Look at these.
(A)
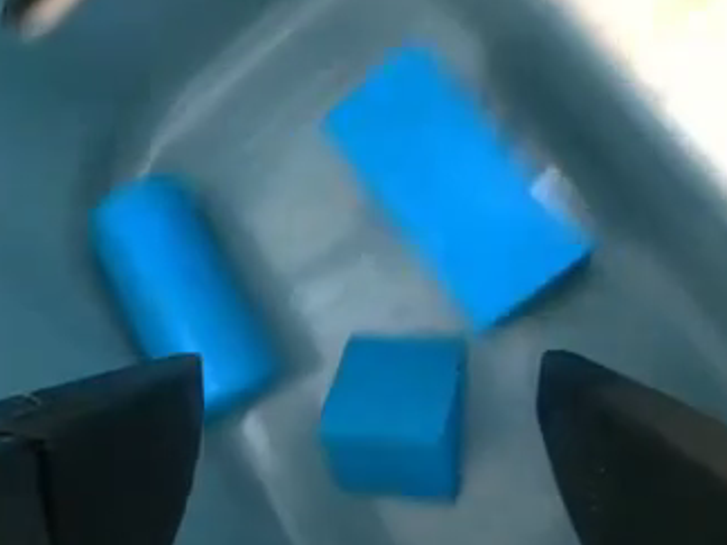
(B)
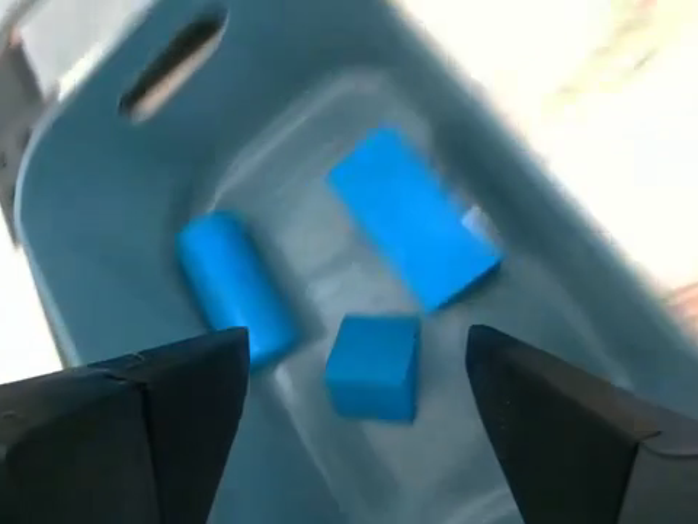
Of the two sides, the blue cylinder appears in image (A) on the left.
